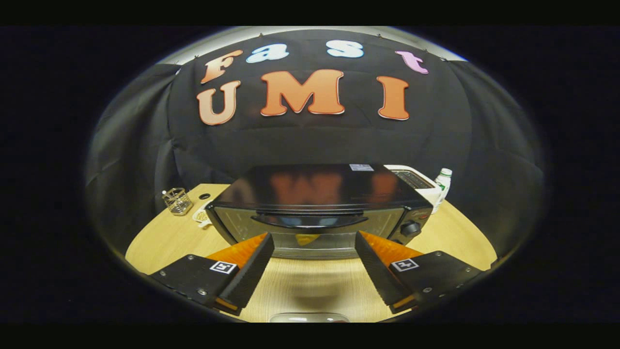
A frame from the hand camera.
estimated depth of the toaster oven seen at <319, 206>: 216 millimeters.
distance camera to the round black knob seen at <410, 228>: 215 millimeters.
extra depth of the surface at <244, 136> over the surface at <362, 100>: 123 millimeters.
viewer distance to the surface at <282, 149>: 698 millimeters.
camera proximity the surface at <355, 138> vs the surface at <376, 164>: The surface at <376, 164>.
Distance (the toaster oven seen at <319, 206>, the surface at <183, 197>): 587 millimeters.
